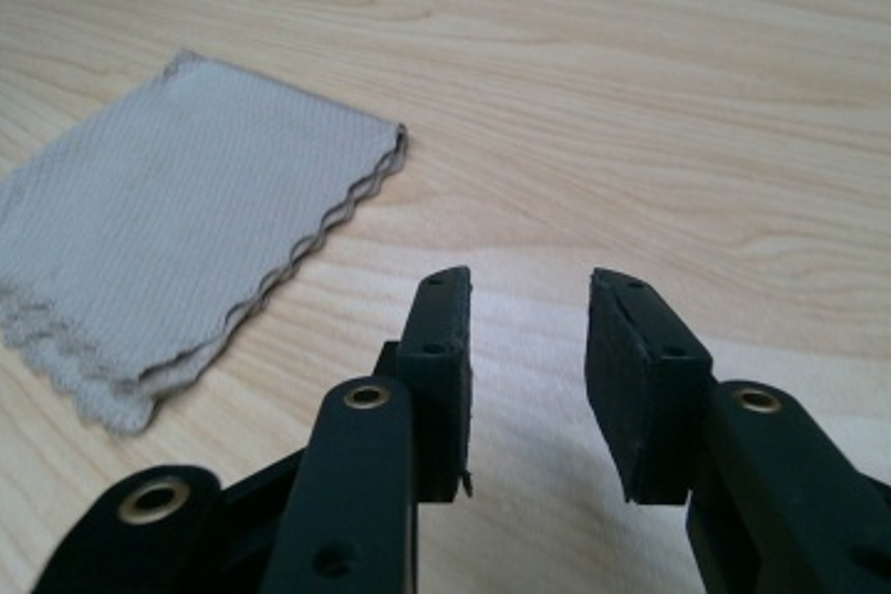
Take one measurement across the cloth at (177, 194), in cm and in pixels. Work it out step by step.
Physical size ≈ 13.6 cm
Edges: (22, 355), (283, 85)
Apparent size = √((283 − 22)² + (355 − 85)²) = 376 px
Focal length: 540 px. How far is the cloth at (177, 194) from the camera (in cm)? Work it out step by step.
Distance from the camera = focal length × physical size / apparent size = 540 × 13.6 / 376 = 19.5 cm
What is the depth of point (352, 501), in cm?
5.4
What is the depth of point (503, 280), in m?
0.156
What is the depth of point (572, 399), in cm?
13.3
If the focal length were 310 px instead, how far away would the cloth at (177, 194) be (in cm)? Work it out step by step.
Distance from the camera = focal length × physical size / apparent size = 310 × 13.6 / 376 = 11.2 cm
